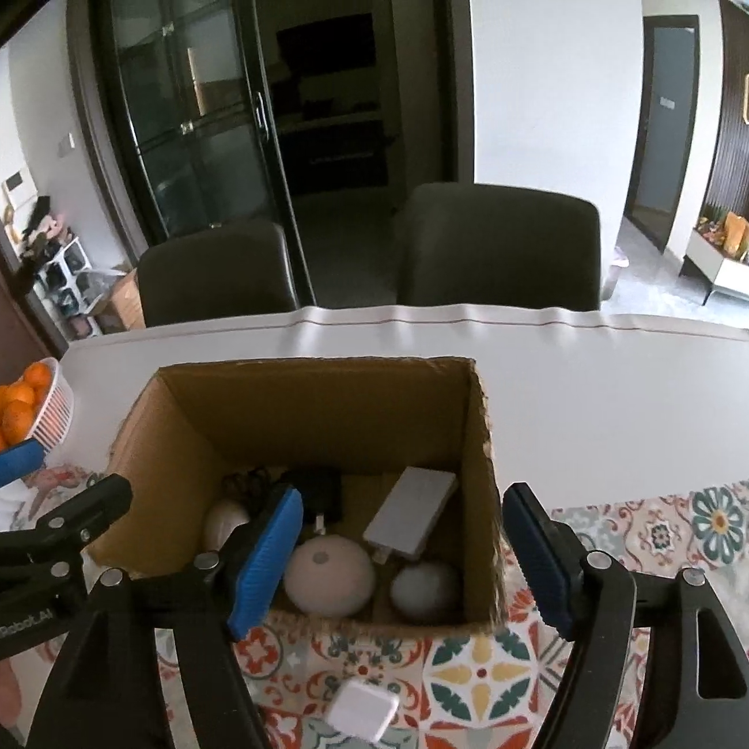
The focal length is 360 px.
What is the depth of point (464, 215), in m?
0.575
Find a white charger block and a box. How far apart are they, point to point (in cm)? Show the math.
White charger block: pixel (407, 516), depth ≈ 26.5 cm
Box: pixel (366, 417), depth ≈ 25.0 cm
Offset across the image ≈ 8.4 cm
Depth offset = 26.5 - 25.0 = 1.5 cm
Distance = √(offset across the image² + depth offset²) = √(8.4² + 1.5²) = 8.5 cm
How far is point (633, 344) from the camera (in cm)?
42.6
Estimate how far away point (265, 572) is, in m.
0.082
